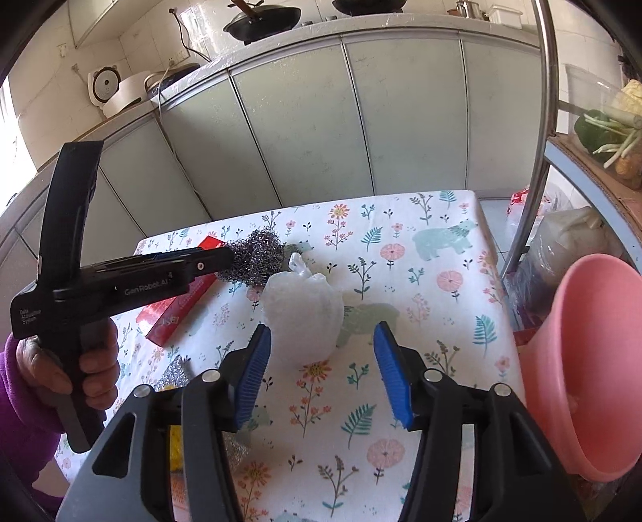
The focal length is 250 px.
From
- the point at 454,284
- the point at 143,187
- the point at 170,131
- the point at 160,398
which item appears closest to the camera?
the point at 160,398

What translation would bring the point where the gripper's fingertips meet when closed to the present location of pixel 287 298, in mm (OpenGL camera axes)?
(-23, 15, -26)

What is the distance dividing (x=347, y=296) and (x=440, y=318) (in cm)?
7.9

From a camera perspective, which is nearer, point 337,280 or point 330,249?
point 337,280

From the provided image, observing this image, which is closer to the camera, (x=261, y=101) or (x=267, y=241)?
(x=267, y=241)

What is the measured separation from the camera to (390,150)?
2.699 feet

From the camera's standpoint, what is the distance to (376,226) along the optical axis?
0.247 meters

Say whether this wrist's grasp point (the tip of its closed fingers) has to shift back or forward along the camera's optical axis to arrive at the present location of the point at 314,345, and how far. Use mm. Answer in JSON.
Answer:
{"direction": "forward", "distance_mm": 29}

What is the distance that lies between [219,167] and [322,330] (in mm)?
991

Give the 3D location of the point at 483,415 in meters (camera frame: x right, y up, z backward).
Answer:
(0.055, -0.051, -0.059)

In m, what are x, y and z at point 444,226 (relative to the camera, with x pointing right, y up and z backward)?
(0.122, 0.039, -0.221)

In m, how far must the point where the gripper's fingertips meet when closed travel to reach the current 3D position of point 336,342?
0.057

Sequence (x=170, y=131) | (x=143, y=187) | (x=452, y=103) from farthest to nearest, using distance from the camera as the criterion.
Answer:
1. (x=170, y=131)
2. (x=143, y=187)
3. (x=452, y=103)

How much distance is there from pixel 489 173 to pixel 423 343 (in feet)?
3.300

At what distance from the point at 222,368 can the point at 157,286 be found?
0.066 m

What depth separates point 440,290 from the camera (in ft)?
0.601

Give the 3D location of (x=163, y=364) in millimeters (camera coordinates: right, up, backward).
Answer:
(-161, -101, -199)

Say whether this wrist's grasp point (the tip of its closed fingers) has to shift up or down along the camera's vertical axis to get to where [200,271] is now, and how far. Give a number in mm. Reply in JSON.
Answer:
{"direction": "up", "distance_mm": 32}

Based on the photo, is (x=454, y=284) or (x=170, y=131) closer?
(x=454, y=284)

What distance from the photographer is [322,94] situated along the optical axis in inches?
26.99

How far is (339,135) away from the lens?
2.619 feet

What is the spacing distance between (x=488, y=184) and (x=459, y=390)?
1.098 meters

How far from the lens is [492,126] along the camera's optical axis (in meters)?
0.649

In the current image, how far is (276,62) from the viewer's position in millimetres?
597

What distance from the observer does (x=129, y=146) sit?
612 mm

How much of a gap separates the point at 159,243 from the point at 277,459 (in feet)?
1.185

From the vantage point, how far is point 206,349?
20.1 cm
